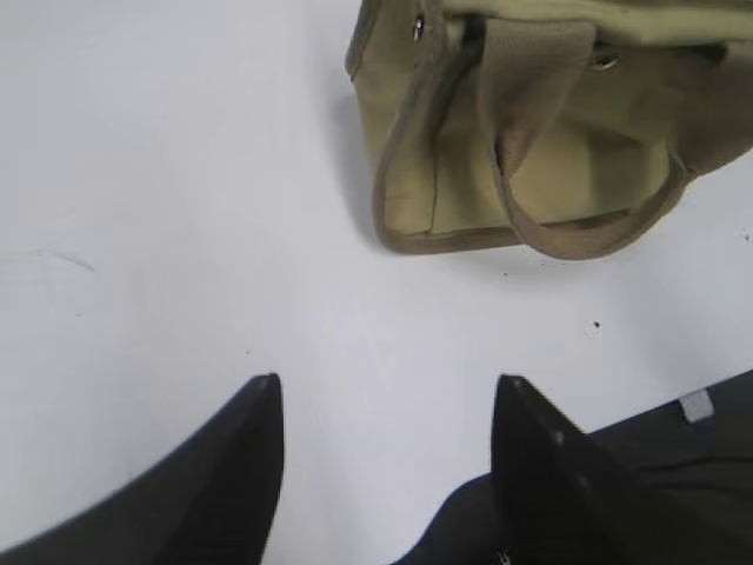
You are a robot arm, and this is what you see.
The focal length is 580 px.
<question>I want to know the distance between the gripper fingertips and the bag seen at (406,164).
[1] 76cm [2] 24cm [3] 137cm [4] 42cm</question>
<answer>2</answer>
